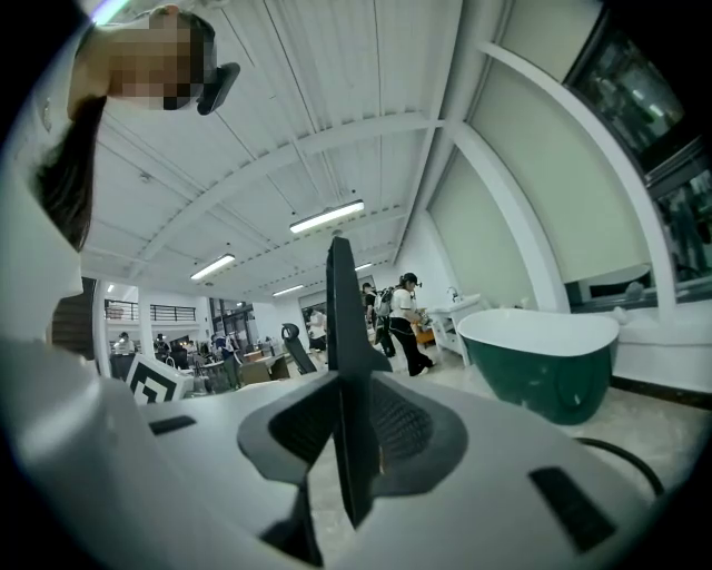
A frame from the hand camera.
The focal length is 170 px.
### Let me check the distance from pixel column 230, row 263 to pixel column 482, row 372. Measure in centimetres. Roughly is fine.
444

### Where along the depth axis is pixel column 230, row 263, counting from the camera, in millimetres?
3145

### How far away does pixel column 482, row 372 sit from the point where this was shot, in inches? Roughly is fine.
42

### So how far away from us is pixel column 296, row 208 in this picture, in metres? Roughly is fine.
2.41

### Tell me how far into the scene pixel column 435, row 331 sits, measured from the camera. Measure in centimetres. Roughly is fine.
255

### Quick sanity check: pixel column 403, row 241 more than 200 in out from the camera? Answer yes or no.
No

